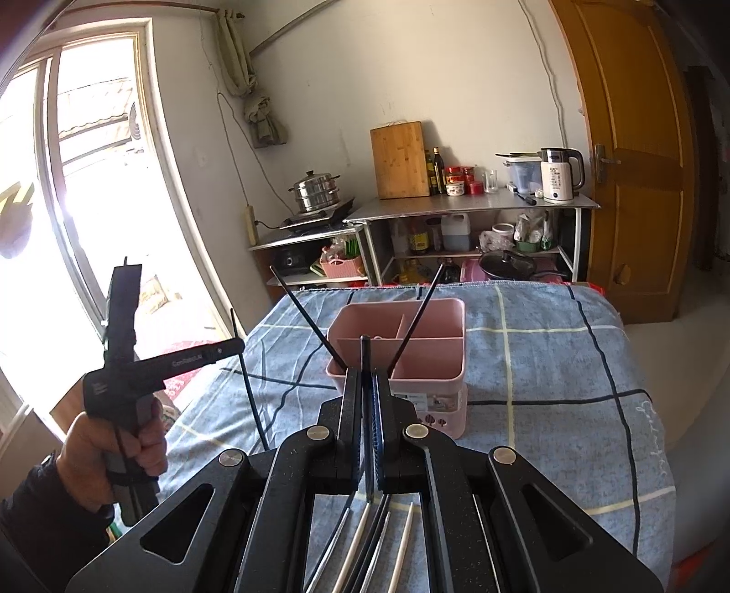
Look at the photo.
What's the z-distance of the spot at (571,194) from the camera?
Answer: 87.5 centimetres
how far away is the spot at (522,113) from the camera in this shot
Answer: 106.7 centimetres
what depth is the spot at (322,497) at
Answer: 26.8 centimetres
